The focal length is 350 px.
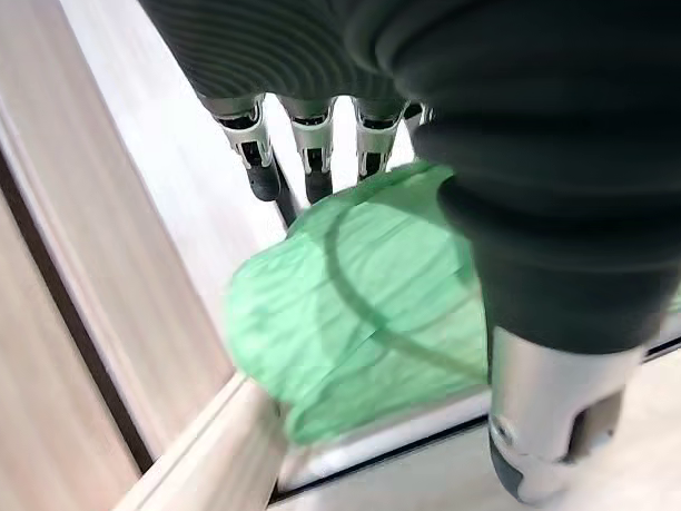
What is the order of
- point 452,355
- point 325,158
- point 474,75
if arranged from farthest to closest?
point 325,158
point 452,355
point 474,75

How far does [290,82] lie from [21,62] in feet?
0.59

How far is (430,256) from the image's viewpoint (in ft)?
0.37

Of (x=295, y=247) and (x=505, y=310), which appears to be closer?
(x=505, y=310)

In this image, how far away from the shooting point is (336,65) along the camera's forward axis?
0.08m

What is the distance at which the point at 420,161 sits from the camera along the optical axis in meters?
0.12

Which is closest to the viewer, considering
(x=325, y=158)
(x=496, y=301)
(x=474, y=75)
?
(x=474, y=75)

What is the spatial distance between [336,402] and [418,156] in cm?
8.9

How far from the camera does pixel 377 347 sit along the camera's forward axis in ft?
0.39

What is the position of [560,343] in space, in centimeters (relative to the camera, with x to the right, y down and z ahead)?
(4.0, 1.6, 6.2)

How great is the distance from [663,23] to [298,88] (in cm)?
7.4

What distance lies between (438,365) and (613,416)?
0.161ft

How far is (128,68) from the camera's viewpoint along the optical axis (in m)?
0.21

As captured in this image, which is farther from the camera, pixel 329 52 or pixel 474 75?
pixel 329 52

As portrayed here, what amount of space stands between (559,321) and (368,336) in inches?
2.64

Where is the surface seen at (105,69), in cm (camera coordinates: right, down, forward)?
(-13.3, -10.5, 20.7)

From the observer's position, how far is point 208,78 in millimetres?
94

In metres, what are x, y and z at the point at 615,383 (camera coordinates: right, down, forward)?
(0.053, 0.025, 0.065)

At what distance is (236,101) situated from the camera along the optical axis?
0.11 m

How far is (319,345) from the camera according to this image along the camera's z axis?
0.12 metres

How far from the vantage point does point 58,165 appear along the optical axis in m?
0.17

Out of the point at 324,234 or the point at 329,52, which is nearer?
the point at 329,52
